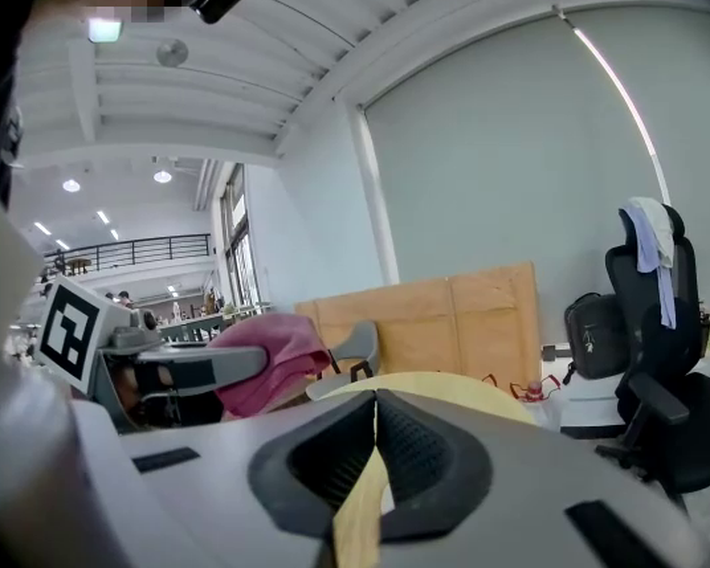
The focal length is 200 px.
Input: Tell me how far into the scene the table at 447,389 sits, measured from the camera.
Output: Around 1.6 ft.
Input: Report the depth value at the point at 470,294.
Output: Around 2.9 ft.
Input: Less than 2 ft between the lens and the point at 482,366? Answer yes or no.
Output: No.
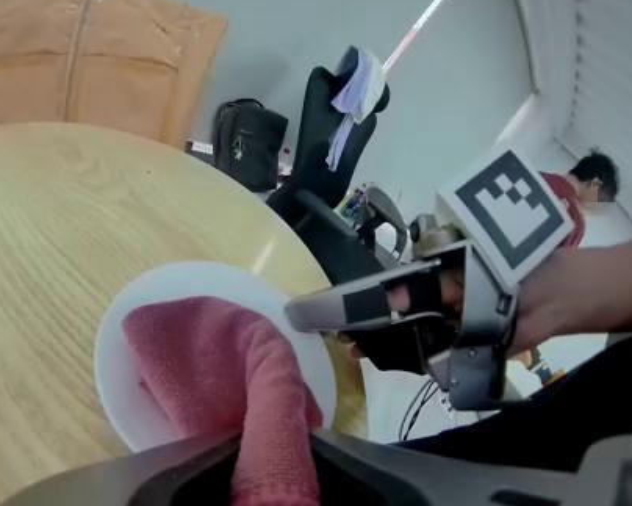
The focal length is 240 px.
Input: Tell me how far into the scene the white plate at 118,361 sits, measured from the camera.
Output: Around 0.3 ft.
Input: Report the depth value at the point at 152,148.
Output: Around 1.0 ft.
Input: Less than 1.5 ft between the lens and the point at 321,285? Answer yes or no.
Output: Yes.
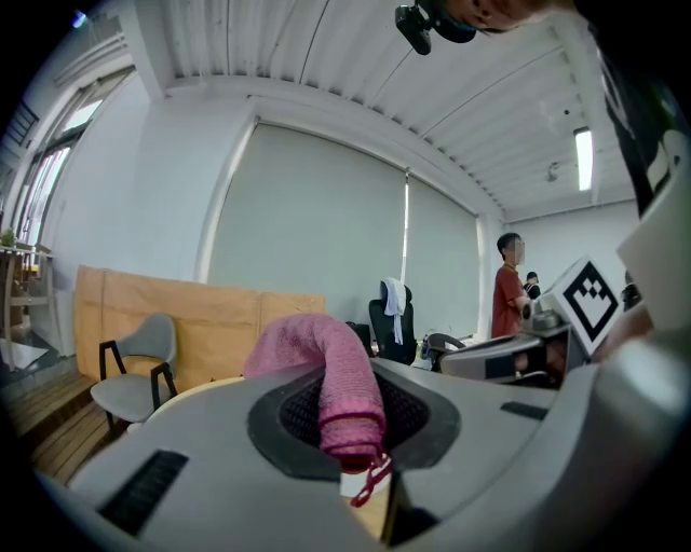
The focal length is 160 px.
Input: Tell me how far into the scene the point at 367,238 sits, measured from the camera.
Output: Around 5.1 ft.
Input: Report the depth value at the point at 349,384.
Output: Around 0.2 ft.
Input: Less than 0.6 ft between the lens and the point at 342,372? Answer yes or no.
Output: Yes.
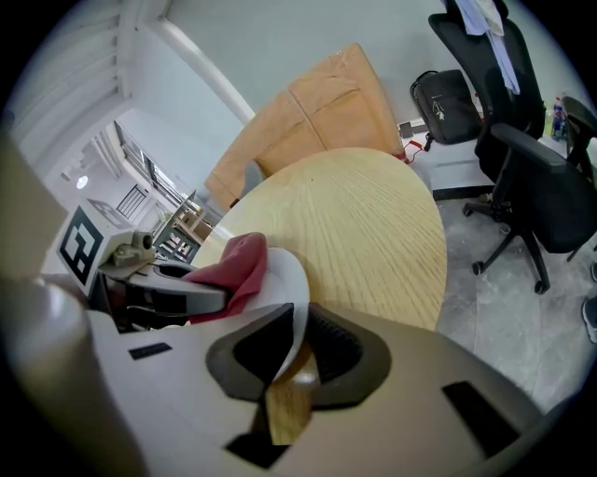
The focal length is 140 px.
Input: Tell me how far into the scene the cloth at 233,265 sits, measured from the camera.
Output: Around 0.5 ft.
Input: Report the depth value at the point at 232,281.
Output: Around 0.5 ft.
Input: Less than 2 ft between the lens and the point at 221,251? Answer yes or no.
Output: Yes.
